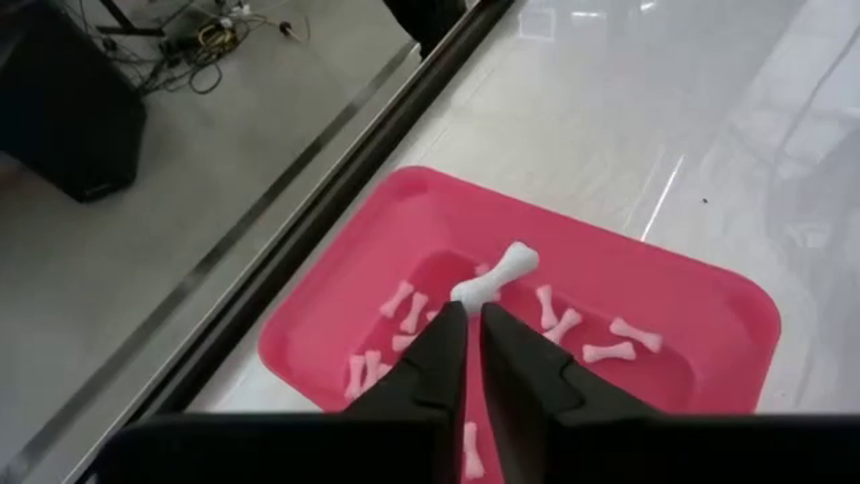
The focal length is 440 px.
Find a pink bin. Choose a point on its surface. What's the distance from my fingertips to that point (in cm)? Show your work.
Where the fingertips would meet: pixel (474, 322), depth ≈ 11.0 cm
Pink bin: pixel (699, 342), depth ≈ 19.6 cm
Ahead = object depth − fingertip depth = 19.6 − 11.0 = 8.6 cm
Right of the fingertips ≈ 11.0 cm
Down from the fingertips ≈ 2.5 cm
Total distance = √(ahead² + right² + down²) = √(8.6² + 11.0² + 2.5²) = 14.2 cm
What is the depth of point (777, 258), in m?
0.23
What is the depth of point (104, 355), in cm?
140.2
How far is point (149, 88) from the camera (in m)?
2.36
